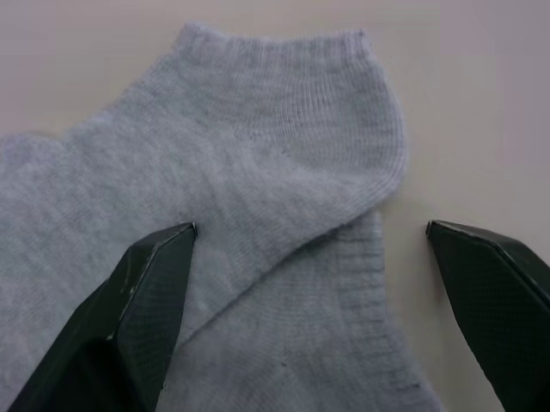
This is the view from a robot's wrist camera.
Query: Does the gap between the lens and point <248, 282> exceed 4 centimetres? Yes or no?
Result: Yes.
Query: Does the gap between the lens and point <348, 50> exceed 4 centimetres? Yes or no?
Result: Yes.
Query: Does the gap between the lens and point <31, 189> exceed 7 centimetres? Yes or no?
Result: Yes.
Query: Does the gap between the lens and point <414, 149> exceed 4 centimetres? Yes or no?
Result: Yes.
